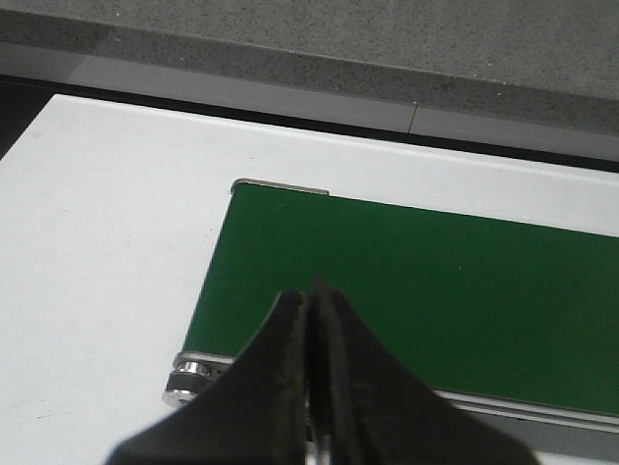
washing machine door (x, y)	can't see any washing machine door
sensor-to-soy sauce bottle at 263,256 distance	not in this picture
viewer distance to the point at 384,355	3.4 inches
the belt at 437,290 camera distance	13.6 inches
